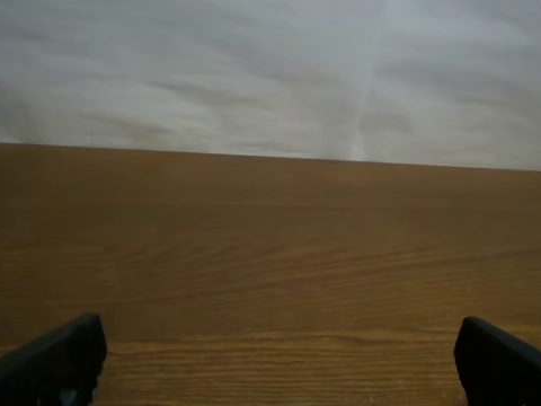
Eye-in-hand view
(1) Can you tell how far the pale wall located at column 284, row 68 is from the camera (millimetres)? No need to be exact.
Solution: around 572 millimetres
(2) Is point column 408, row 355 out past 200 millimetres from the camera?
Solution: yes
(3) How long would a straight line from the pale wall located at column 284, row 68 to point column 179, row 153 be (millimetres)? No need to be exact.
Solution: around 219 millimetres
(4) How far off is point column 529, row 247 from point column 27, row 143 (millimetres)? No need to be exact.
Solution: around 755 millimetres
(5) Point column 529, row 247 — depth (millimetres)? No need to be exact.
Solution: around 476 millimetres
